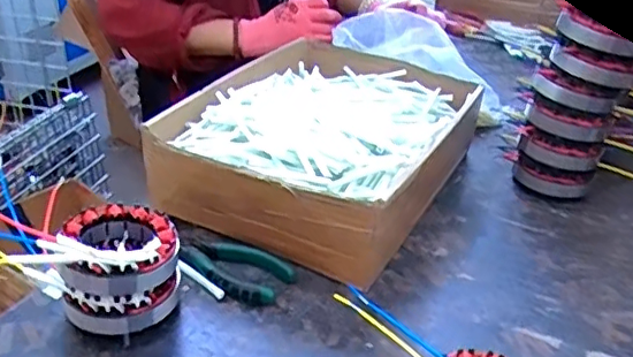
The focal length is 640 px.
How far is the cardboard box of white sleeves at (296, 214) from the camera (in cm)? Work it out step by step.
Edge pixels: (148, 120), (415, 225)
Real size ≈ 30.3 cm
Apparent size = √((415 − 148)² + (225 − 120)²) = 287 px
Depth = focal length × real size / apparent size = 640 × 30.3 / 287 = 67.6 cm
